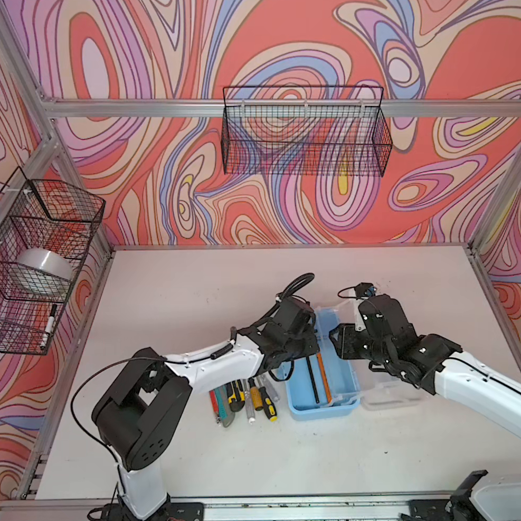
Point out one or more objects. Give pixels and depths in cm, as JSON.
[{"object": "clear tool box lid", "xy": [385, 389], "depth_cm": 81.5}, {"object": "teal utility knife", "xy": [226, 412], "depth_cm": 87.8}, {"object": "yellow black utility knife", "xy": [236, 401], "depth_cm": 88.9}, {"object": "clear handle screwdriver", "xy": [269, 387], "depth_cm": 91.8}, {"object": "grey tape roll", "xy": [49, 270], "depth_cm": 73.2}]
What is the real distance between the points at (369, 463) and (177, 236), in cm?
85.2
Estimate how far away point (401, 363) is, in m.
0.602
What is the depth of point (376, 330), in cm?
64.2
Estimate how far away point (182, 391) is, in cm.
47.3
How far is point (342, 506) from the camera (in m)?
0.776
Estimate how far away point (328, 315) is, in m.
0.988
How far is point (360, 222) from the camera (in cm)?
122.6
